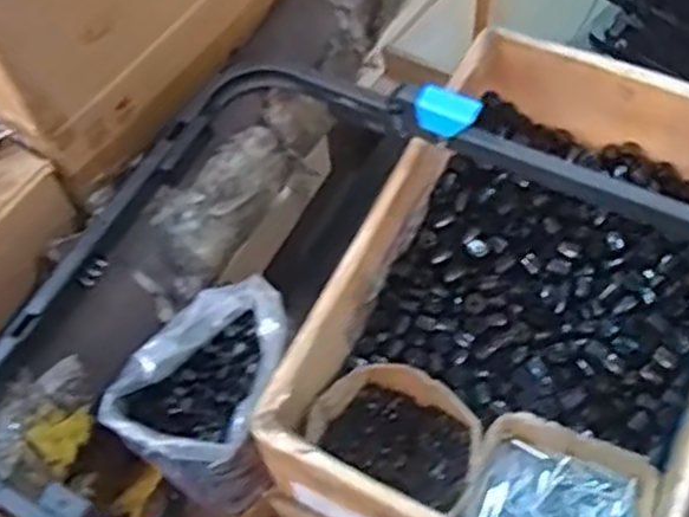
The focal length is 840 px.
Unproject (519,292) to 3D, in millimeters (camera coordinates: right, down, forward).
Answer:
(189, 37, 904)

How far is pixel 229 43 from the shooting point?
93.7 cm

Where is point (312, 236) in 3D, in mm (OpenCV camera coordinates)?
(-40, -28, 1060)

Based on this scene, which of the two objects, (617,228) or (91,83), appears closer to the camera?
(91,83)

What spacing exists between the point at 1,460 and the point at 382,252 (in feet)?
1.335

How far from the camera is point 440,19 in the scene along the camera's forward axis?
1.431m

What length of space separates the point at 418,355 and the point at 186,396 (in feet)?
0.799

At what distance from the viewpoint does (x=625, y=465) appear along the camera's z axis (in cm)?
77.3

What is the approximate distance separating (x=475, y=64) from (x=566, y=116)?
0.135 m

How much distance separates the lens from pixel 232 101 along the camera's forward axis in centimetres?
85.9

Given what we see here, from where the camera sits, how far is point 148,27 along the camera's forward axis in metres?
0.810

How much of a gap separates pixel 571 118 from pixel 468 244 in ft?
0.643

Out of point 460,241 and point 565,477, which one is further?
point 460,241

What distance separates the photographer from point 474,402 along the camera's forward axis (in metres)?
0.841

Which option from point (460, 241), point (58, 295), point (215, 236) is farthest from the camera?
point (460, 241)

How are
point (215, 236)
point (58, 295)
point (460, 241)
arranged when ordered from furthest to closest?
1. point (460, 241)
2. point (215, 236)
3. point (58, 295)

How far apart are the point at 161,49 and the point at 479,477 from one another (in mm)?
521

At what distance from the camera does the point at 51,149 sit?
79.8cm

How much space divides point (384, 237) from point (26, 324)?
35.0 centimetres

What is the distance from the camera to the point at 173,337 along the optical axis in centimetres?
78.4

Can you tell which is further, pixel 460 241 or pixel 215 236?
pixel 460 241

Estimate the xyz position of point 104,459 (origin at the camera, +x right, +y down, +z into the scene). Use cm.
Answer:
(-24.6, 20.6, 85.6)

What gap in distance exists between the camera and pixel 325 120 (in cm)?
91.2
